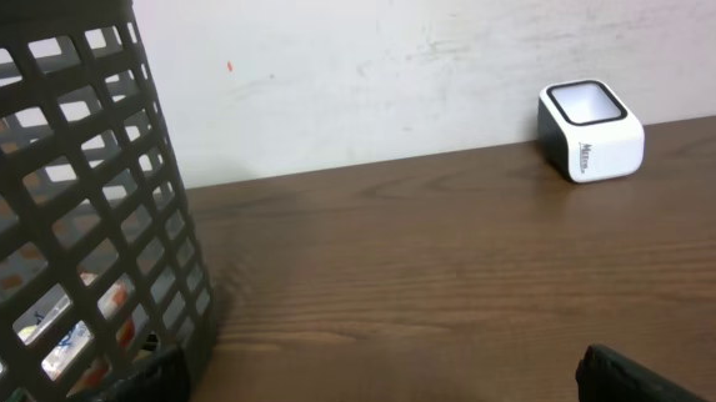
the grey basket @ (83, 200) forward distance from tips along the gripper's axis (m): 0.104
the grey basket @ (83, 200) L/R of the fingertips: left
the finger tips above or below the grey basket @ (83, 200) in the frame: below
